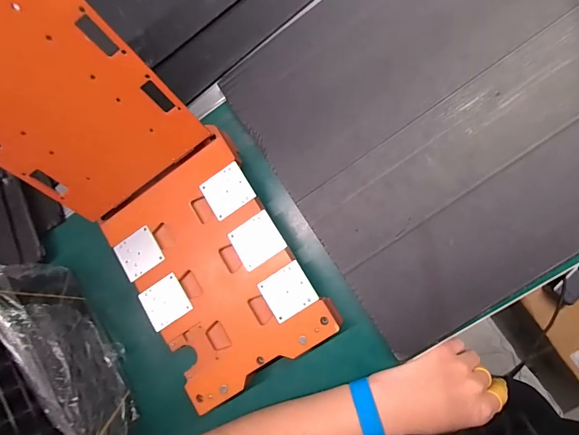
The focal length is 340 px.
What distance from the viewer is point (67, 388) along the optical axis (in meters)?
0.347

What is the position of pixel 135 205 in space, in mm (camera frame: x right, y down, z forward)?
(-165, -12, 388)

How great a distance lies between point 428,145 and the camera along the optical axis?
34.0 centimetres

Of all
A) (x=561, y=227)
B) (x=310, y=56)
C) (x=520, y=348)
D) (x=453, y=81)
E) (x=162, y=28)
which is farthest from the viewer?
(x=520, y=348)

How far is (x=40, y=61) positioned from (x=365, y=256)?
32.1 cm

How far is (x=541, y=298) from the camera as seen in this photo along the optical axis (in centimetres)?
75.0

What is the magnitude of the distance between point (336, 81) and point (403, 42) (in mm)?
79

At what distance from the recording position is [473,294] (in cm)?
31.9

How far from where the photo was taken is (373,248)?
34.6 cm

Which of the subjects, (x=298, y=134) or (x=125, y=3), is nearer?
(x=298, y=134)

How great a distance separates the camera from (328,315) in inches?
12.87

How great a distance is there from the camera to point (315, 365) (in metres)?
0.360

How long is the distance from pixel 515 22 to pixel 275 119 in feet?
0.857

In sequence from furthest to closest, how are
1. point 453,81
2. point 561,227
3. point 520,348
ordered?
point 520,348, point 453,81, point 561,227

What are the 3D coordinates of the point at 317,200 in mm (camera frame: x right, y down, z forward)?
(31, -18, 364)

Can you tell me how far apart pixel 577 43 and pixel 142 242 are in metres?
0.480

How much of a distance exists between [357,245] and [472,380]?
0.167 meters

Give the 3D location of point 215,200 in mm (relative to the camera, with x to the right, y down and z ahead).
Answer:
(-75, -17, 362)

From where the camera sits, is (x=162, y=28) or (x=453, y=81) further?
(x=162, y=28)

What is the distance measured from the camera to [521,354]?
0.955 metres

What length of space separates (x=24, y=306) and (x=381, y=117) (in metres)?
0.388

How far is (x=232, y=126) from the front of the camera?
397 mm

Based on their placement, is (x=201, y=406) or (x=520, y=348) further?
(x=520, y=348)
